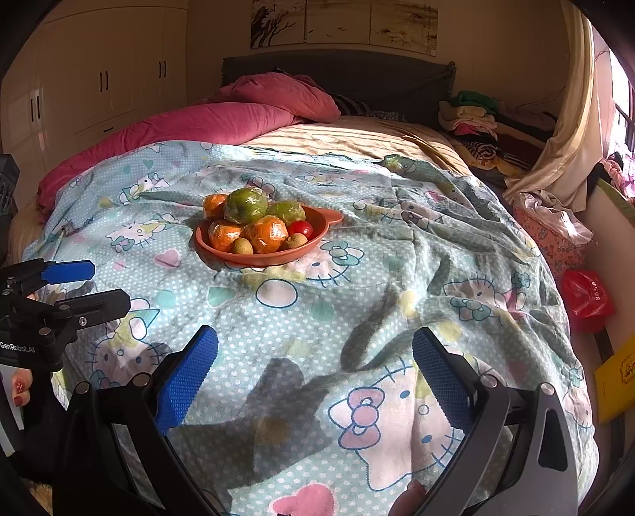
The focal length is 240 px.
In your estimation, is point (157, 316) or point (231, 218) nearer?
point (157, 316)

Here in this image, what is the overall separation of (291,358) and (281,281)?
2.85 inches

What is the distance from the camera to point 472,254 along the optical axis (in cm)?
23.5

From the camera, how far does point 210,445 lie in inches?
4.07

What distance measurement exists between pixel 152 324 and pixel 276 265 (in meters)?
0.13

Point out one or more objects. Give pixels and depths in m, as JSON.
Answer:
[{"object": "oranges", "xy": [267, 234], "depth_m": 0.231}, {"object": "small glossy red tomato", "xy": [301, 228], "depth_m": 0.256}, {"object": "green fruits", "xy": [246, 205], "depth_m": 0.233}, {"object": "cartoon-cat blanket", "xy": [357, 318], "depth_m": 0.196}]

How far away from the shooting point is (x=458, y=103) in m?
1.16

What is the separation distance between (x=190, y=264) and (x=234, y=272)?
53mm

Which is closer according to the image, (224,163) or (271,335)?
(271,335)

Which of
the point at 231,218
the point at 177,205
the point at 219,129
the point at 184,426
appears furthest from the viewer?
the point at 219,129

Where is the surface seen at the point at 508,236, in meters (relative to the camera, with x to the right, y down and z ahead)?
(0.266, -0.034, 0.255)

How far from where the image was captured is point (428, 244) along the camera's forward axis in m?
0.24

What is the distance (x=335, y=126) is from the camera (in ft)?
3.24

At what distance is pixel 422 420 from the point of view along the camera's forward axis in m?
0.12

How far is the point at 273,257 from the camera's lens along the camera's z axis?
0.21 m

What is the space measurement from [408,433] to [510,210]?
4.824ft

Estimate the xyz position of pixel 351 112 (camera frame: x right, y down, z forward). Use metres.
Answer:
(0.258, -1.039, 1.453)

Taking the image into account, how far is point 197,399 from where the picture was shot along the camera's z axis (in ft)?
0.40
